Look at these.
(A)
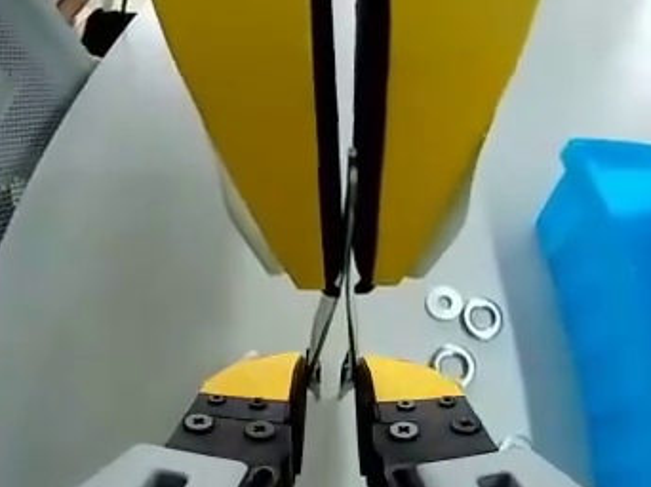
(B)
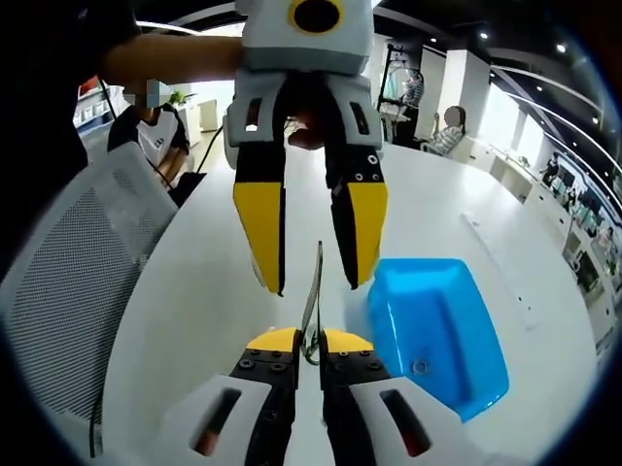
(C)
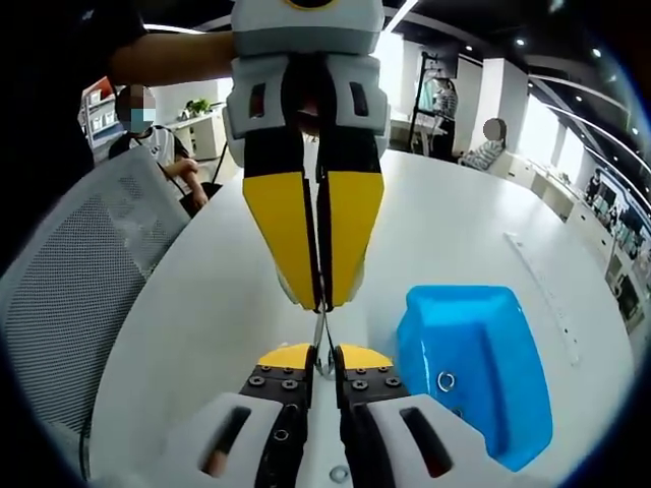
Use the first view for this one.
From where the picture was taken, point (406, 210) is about 4.7 centimeters away.
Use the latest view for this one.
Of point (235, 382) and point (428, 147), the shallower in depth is point (235, 382).
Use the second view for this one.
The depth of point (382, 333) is 16.1 centimeters.
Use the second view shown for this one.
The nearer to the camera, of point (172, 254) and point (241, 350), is point (241, 350).
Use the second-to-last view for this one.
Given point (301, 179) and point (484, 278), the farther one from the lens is point (301, 179).
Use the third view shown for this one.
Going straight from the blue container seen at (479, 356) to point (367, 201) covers 19.7 centimeters.
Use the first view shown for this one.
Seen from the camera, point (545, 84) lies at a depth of 25.8 centimeters.
